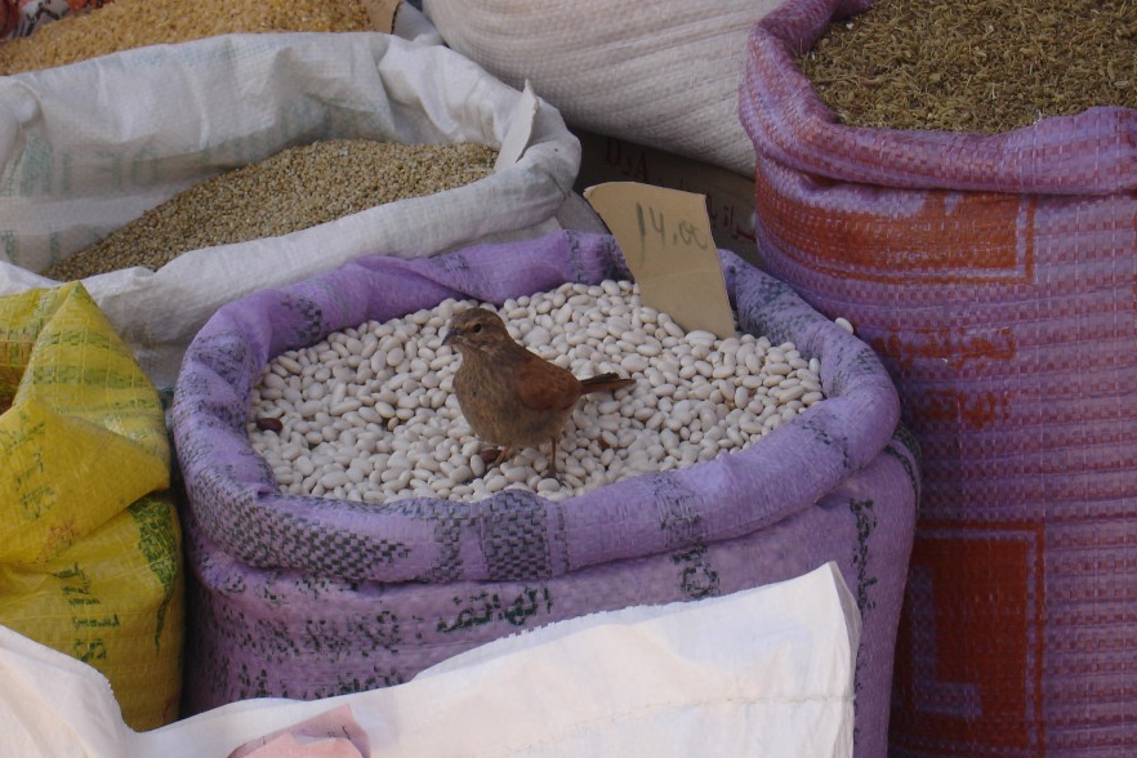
(1) How long is the cardboard price tag at (668, 252) in reality, in meters?
Solution: 0.13 meters.
(2) Can you tell how far the cardboard price tag at (668, 252) is from the camera, in meters?
Solution: 1.45 meters.
